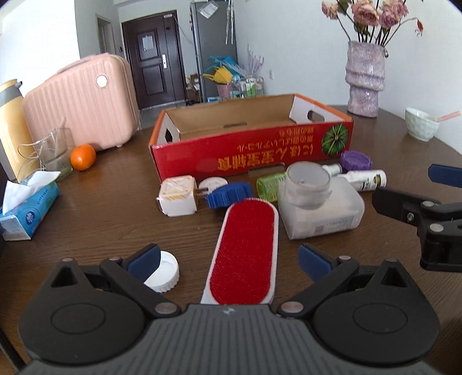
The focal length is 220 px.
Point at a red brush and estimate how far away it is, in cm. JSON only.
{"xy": [242, 268], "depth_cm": 16.3}
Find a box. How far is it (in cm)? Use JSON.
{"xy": [230, 137], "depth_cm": 28.5}
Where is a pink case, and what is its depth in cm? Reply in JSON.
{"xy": [92, 91], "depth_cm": 37.7}
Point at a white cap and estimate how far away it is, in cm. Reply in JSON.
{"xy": [164, 279], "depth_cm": 17.5}
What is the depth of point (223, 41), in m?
2.413
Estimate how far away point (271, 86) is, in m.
1.763
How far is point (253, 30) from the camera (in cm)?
175.2
